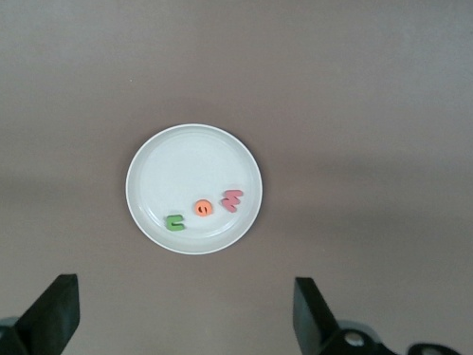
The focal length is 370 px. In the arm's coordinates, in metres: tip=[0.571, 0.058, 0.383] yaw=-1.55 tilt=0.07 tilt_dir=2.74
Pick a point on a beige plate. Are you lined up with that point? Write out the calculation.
Beige plate: pixel (183, 159)
Going straight down, the gripper lands at: (211, 145)
Offset right in the image ≈ -0.041 m
Offset up in the image ≈ -0.022 m
Image right, in the arm's axes = (cos(yaw), sin(yaw)) = (cos(-1.55), sin(-1.55)) = (0.021, -1.000)
Image up, in the arm's axes = (-sin(yaw), cos(yaw)) = (1.000, 0.021)
Move = offset right × image right + offset up × image up = -0.041 × (0.021, -1.000) + (-0.022) × (1.000, 0.021) = (-0.023, 0.041) m
Goal = tip + move = (0.571, 0.058) + (-0.023, 0.041) = (0.548, 0.099) m
Distance to move = √((-0.023)² + 0.041²) = 0.047 m
Lined up (within 0.02 m)? 0.047 ≥ 0.02, so no
